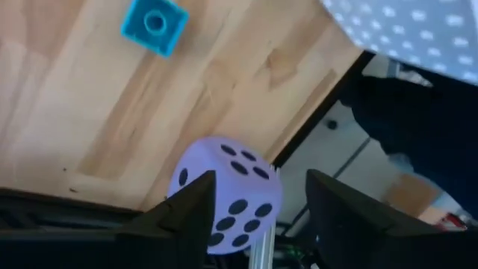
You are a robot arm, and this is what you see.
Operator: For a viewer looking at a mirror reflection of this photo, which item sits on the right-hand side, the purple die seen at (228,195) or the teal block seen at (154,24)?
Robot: the teal block
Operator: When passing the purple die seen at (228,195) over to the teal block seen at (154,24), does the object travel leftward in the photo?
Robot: yes
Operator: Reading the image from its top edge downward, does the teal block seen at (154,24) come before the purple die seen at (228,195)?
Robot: yes
